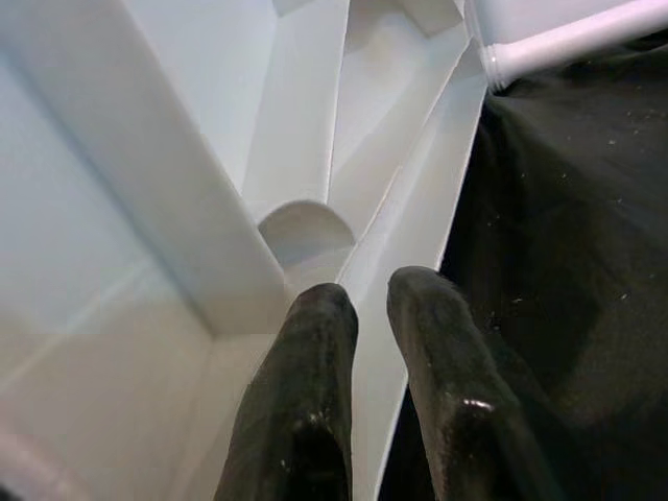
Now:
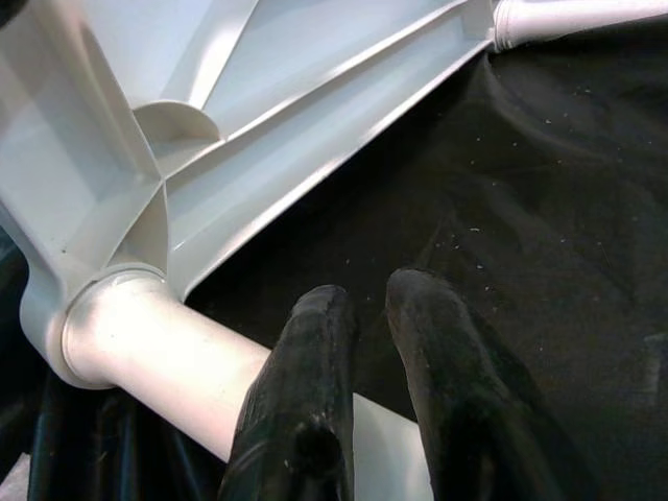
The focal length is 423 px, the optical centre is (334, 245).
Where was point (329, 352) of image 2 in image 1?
on the gripper
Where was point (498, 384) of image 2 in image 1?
on the gripper
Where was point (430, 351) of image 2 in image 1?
on the gripper
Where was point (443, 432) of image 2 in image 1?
on the gripper
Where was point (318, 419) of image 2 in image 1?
on the gripper
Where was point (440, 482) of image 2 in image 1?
on the gripper
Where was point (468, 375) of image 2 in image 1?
on the gripper
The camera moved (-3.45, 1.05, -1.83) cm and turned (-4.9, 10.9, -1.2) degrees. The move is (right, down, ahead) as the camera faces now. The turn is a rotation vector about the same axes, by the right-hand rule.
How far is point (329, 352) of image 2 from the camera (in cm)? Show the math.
In image 1: it moves with the camera, so can't triangulate
Estimated depth ≈ 6.9 cm
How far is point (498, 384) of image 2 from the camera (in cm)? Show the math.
In image 1: it moves with the camera, so can't triangulate
Estimated depth ≈ 6.0 cm
